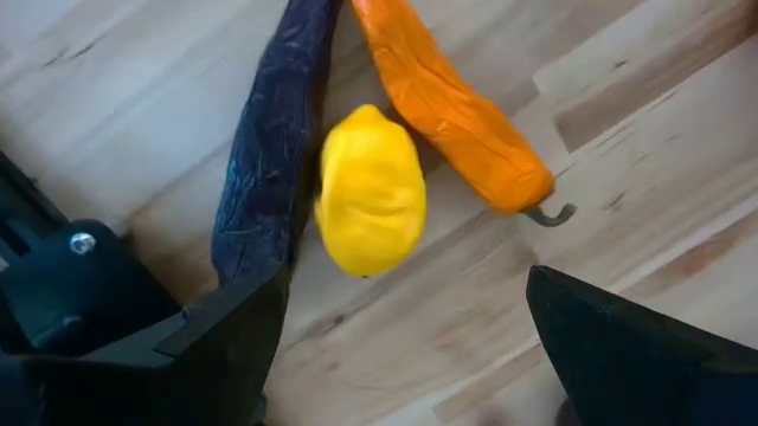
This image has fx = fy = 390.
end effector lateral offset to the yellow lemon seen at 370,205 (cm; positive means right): -1.5
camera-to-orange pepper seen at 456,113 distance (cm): 15.8
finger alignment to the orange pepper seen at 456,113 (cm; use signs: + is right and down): (2.0, -4.2)
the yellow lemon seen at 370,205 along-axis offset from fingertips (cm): 4.2
